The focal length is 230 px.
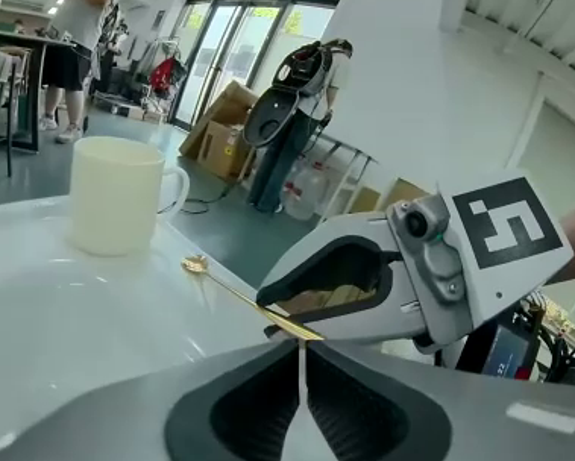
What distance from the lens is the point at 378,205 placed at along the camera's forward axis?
2252 mm

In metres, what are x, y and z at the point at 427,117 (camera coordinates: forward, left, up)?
(1.863, -1.350, 1.109)

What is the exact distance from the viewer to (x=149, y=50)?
3.04 m

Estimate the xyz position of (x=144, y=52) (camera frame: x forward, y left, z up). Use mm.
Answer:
(3093, 2583, 3148)

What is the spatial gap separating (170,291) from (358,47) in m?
2.83

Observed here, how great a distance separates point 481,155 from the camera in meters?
1.70

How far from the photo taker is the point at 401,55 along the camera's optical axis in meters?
1.82

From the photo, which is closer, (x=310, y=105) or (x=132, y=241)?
(x=132, y=241)

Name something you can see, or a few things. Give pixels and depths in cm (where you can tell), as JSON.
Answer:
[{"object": "cup", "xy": [117, 197], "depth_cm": 16.5}, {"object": "spoon", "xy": [226, 285]}, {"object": "glossy white basin", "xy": [17, 317]}]

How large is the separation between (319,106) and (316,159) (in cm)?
62.7

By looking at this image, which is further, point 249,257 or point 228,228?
point 228,228

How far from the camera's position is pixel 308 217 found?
6.973 ft

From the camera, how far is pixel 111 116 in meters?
2.79

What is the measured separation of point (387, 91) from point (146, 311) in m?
2.59

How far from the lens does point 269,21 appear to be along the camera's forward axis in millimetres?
2668

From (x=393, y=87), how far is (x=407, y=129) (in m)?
0.47

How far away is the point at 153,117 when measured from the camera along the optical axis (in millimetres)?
3380

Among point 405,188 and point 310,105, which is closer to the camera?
point 310,105
